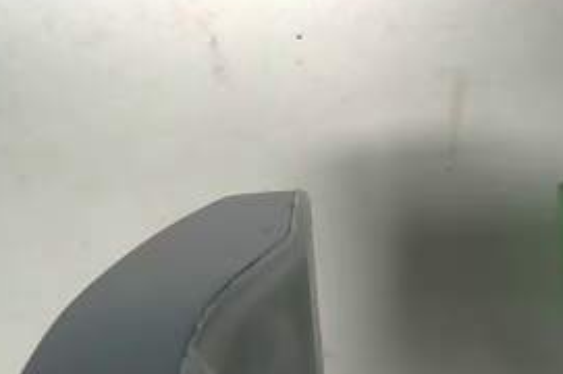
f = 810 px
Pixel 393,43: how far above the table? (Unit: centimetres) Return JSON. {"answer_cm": 0.0}
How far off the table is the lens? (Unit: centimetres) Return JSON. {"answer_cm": 19.7}
